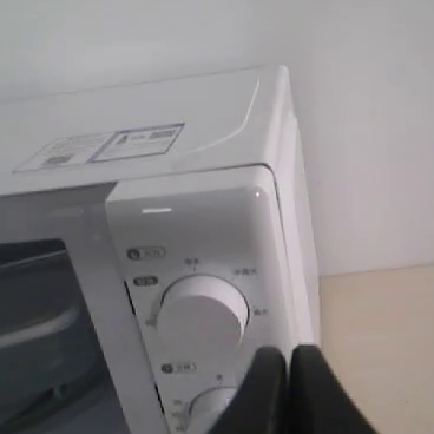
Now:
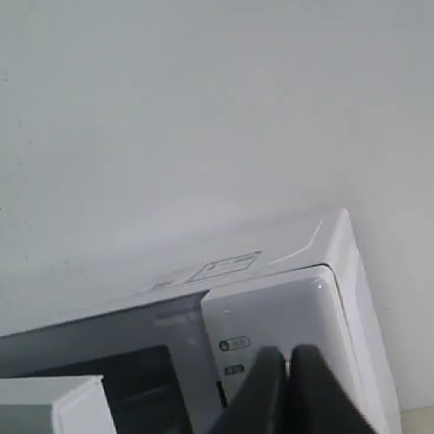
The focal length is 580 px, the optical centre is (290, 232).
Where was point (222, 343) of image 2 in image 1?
[131, 251]
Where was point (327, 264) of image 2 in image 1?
[266, 164]
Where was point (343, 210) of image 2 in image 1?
[283, 70]
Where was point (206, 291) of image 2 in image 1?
[114, 184]
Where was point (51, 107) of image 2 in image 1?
out of view
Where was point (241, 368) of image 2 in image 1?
[154, 280]
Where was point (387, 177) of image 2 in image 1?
[335, 30]
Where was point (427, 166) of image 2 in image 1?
[382, 23]
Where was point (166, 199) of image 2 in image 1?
[66, 27]
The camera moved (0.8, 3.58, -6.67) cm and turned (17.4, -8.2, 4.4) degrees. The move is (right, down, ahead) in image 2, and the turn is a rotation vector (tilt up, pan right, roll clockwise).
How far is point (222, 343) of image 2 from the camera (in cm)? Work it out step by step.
Same point in image 1: (131, 251)
Lens distortion: small
Without the rotation = (131, 251) rotated by (-17.4, 8.2, -4.4) degrees = (220, 441)
Disparity in y = 441 − 343 = 98 px
Pixels from centre = 441 − 232 = 209 px
Depth = (focal length × move down − pixels from centre × move ahead) / disparity = (580 × 3.58 − 209 × (-6.67)) / 98 = (2076.4 − (-1394.03)) / 98 = 3470.43 / 98 = 35.4 cm
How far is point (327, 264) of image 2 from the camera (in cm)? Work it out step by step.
Same point in image 1: (266, 164)
Lens distortion: small
Without the rotation = (266, 164) rotated by (-17.4, 8.2, -4.4) degrees = (352, 341)
Disparity in y = 341 − 264 = 77 px
Pixels from centre = 341 − 232 = 109 px
Depth = (focal length × move down − pixels from centre × move ahead) / disparity = (580 × 3.58 − 109 × (-6.67)) / 77 = (2076.4 − (-727.03)) / 77 = 2803.43 / 77 = 36.4 cm
